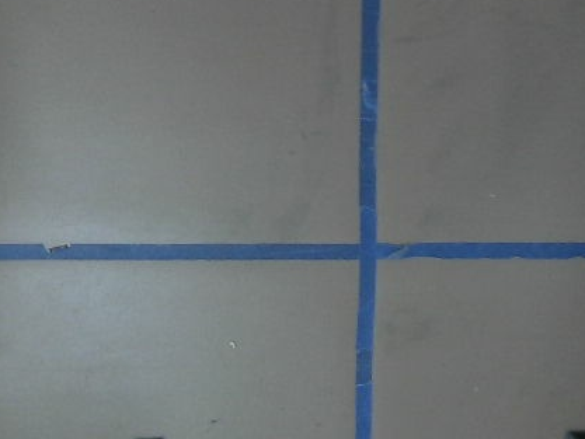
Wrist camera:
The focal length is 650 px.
From the viewpoint of this photo, point [420, 227] is 0.378 meters away.
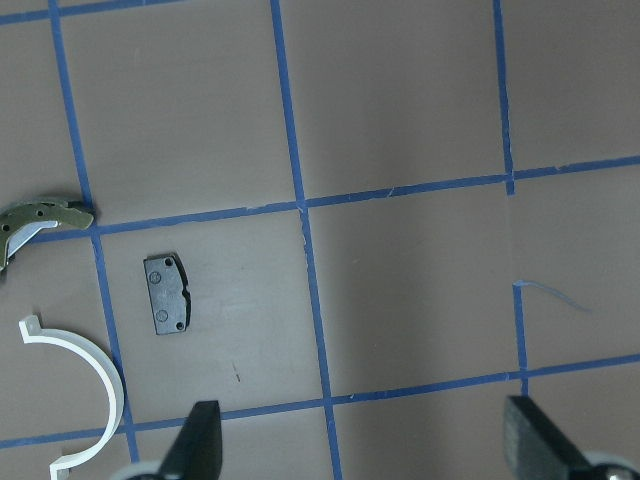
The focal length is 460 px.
From the viewpoint of this photo, point [612, 284] is 0.554 meters away.
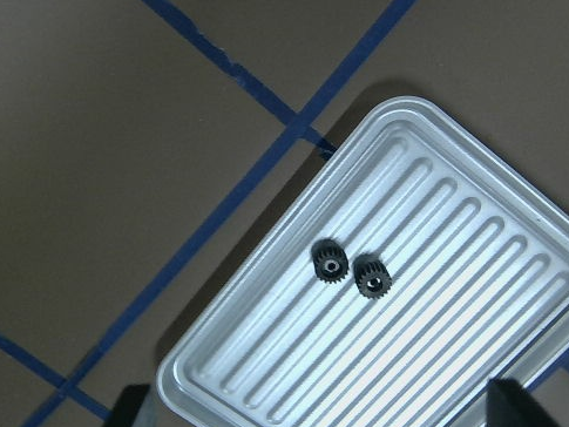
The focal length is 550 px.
From the viewpoint of this photo, point [473, 368] is 0.372 meters away.
